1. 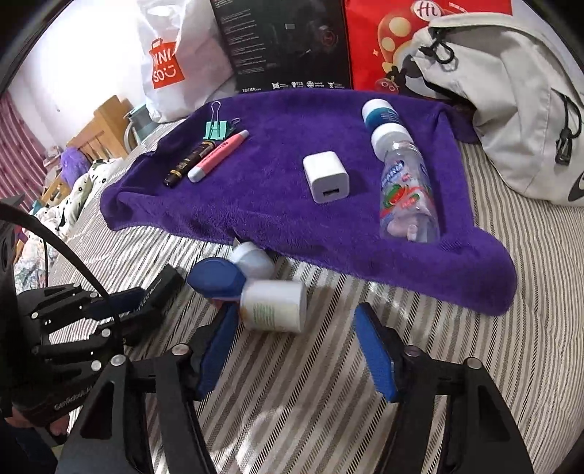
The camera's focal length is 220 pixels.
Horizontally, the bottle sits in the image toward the right.
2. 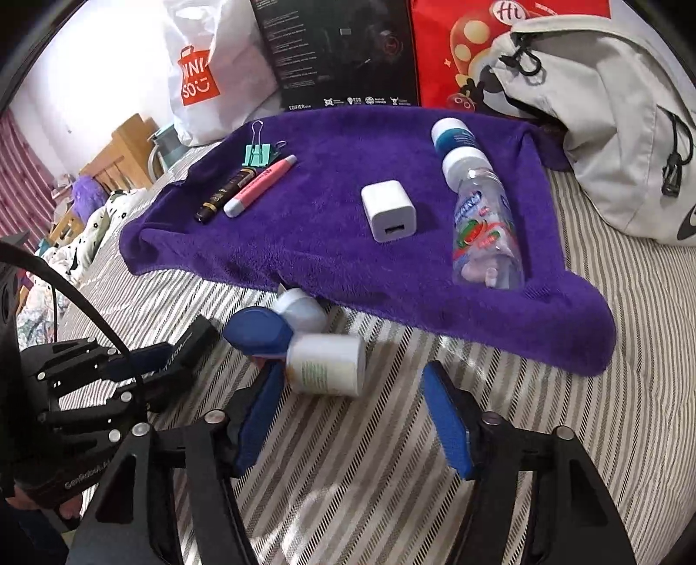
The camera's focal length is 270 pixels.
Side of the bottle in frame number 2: right.
